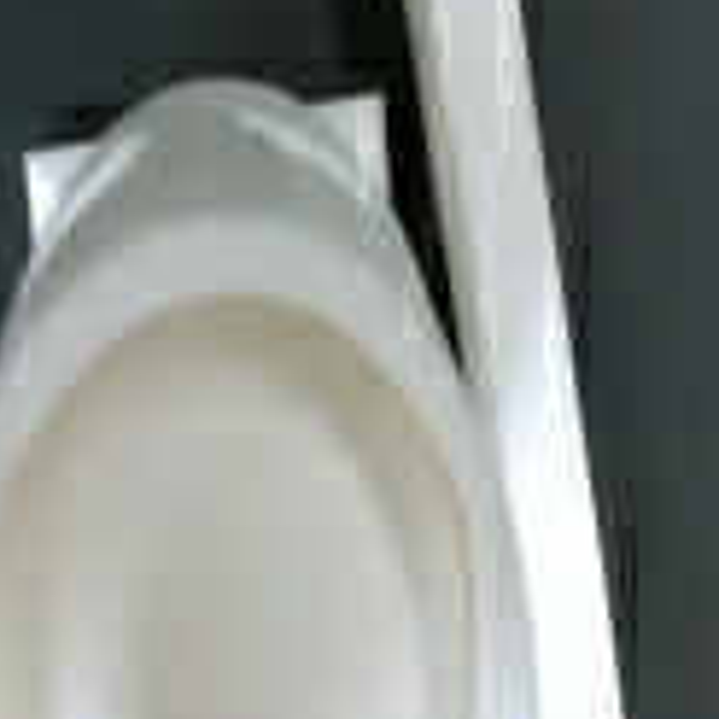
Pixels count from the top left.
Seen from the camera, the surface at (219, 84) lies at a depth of 22.6 cm.
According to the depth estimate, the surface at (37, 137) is 22.8 cm from the camera.
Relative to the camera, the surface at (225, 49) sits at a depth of 23.3 cm.
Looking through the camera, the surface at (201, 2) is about 23.2 cm away.
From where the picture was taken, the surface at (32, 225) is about 22.8 cm away.
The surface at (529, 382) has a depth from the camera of 21.6 cm.
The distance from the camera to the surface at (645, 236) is 25.0 cm.
